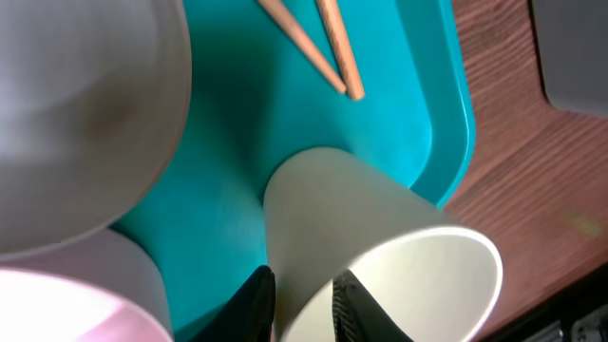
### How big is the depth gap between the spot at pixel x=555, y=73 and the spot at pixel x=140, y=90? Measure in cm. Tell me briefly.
5.0cm behind.

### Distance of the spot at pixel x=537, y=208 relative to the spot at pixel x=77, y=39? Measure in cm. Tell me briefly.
Approximately 29.4cm.

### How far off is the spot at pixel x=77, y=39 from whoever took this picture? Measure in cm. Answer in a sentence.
The depth is 10.9cm.

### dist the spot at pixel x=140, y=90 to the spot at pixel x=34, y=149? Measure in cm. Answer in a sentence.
The distance is about 4.5cm.

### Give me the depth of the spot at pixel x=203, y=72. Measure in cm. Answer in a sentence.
It's roughly 12.7cm from the lens.

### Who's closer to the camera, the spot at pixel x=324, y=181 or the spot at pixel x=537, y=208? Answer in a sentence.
The spot at pixel x=324, y=181 sits closer.

